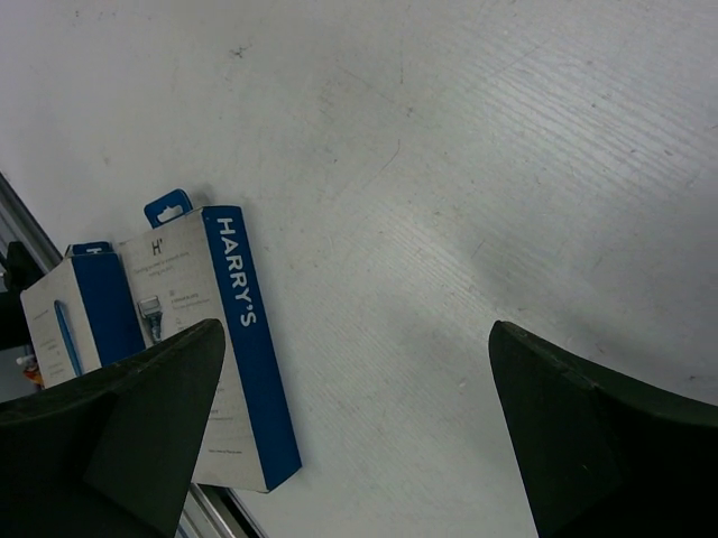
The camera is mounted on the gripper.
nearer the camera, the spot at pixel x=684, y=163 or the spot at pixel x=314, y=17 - the spot at pixel x=684, y=163
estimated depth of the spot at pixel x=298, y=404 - 30.0 cm
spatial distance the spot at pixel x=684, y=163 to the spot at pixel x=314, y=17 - 20.4 cm
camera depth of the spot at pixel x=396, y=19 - 22.8 cm
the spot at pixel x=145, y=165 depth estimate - 36.5 cm
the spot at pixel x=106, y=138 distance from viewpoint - 39.3 cm
